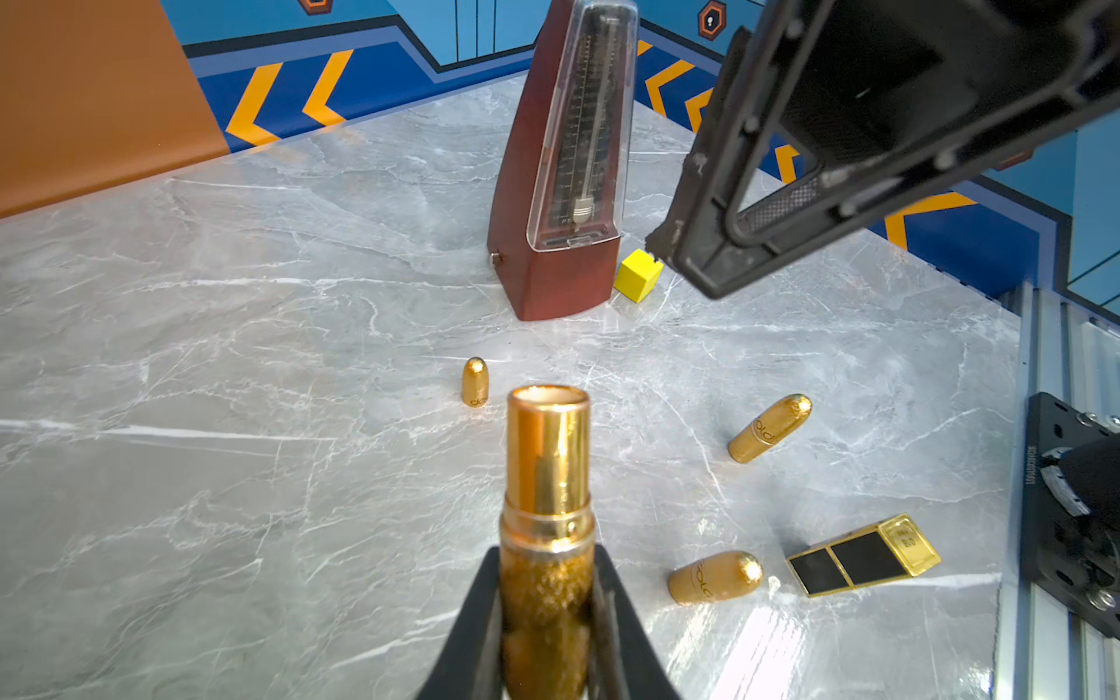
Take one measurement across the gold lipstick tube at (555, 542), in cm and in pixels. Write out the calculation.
Physical size ≈ 1.8 cm
Opposite edges: (500, 542), (593, 542)
Size in the image = 593 − 500 = 93 px
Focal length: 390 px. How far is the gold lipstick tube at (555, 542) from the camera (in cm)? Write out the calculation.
Distance from the camera = focal length × physical size / size in the image = 390 × 1.8 / 93 = 7.5 cm
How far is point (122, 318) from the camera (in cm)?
28.1
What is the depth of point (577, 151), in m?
0.260
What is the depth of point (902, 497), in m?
0.295
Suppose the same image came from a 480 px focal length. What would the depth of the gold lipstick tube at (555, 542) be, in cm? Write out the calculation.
Distance from the camera = focal length × physical size / size in the image = 480 × 1.8 / 93 = 9.3 cm
